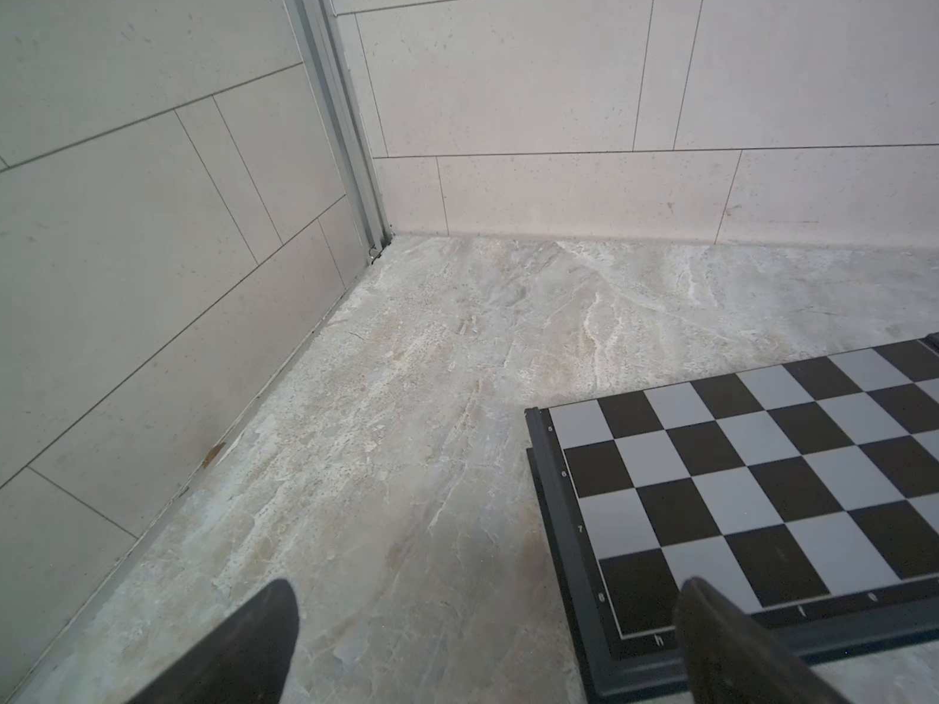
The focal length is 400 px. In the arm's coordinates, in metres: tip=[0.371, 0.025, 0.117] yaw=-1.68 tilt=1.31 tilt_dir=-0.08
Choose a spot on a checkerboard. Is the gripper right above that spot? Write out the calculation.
Checkerboard: at (842, 483)
Going straight down, the gripper lands at: (514, 701)
Gap right in the picture ≈ 0.155 m
Gap up in the picture ≈ 0.062 m
Picture right, in the arm's axes = (cos(yaw), sin(yaw)) = (cos(-1.68), sin(-1.68)) = (-0.109, -0.994)
Picture up, in the arm's axes = (-sin(yaw), cos(yaw)) = (0.994, -0.109)
Move = gap right × picture right + gap up × picture up = 0.155 × (-0.109, -0.994) + 0.062 × (0.994, -0.109) = (0.045, -0.161) m
New position = tip + move = (0.371, 0.025) + (0.045, -0.161) = (0.416, -0.136) m
Length of the move = √(0.045² + (-0.161)²) = 0.167 m
Lined up (within 0.02 m)? 0.167 ≥ 0.02, so no
